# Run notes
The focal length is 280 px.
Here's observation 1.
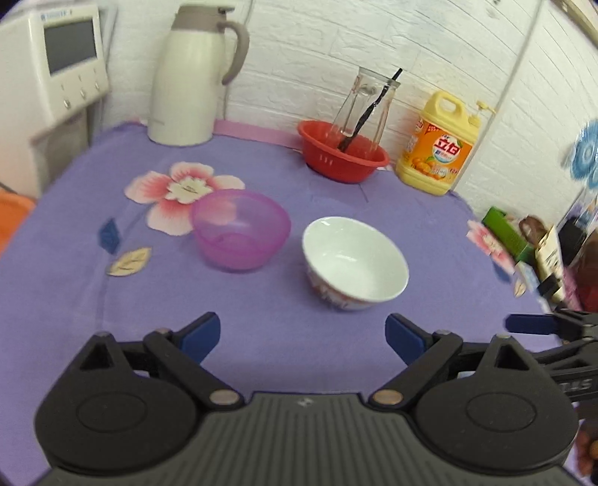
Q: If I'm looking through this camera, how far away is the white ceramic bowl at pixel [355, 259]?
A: It's roughly 31.6 cm from the lens.
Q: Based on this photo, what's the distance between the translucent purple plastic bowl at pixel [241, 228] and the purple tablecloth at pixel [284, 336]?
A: My estimate is 14.1 cm.
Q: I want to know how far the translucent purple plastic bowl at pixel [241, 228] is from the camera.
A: Its depth is about 31.8 cm.
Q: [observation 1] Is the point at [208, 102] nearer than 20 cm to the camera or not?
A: no
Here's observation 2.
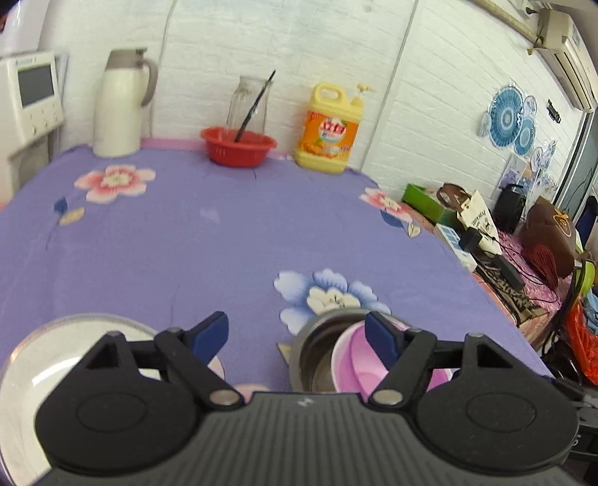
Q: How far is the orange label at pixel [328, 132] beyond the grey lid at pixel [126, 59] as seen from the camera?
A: Roughly 27.2 cm farther from the camera.
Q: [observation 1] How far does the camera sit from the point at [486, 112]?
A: It's about 58.6 cm away.
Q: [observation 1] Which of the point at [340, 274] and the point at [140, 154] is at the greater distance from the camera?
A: The point at [140, 154].
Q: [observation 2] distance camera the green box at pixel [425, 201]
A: Its depth is about 92.2 cm.
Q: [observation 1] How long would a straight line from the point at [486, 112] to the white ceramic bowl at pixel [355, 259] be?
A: 64.2 cm or so.
